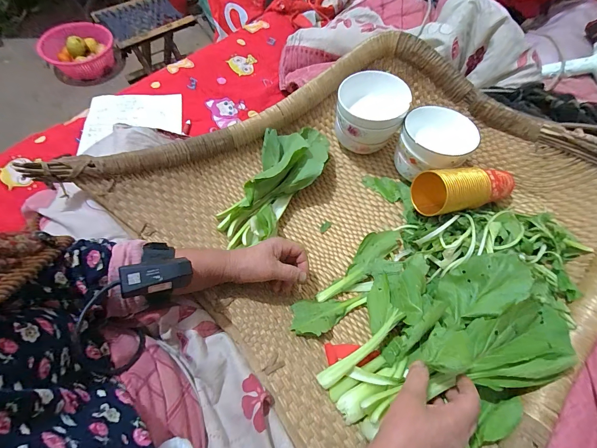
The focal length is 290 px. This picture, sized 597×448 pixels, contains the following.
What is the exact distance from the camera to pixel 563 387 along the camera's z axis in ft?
1.172

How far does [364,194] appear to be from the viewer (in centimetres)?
57.0

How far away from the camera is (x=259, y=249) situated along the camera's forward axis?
1.307 ft

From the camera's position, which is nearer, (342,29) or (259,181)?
(259,181)

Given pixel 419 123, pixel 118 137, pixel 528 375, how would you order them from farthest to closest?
pixel 419 123 → pixel 118 137 → pixel 528 375

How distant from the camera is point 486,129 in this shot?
569 mm

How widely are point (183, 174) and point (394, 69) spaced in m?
0.473

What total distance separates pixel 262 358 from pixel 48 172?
360 millimetres

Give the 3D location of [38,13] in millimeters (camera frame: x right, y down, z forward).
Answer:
(-1502, -1216, 1689)

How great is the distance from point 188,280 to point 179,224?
0.149 m

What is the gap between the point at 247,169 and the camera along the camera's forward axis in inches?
21.88

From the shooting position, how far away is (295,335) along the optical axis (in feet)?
1.338

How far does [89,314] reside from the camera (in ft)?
1.004

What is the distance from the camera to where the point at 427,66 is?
0.573 metres

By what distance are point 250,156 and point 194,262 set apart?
0.259 meters

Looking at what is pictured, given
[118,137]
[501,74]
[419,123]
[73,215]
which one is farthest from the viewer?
[501,74]

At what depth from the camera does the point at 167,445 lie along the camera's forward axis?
267mm

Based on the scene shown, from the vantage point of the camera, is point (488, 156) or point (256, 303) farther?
point (488, 156)

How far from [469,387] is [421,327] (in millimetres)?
86

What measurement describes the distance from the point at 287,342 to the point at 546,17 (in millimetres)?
1228

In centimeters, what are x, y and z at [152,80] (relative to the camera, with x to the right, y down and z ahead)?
(-37.1, -36.4, 74.3)

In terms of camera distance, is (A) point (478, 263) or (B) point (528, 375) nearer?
(B) point (528, 375)

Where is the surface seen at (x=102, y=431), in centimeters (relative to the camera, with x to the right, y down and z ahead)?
(-15.1, 16.0, 22.6)
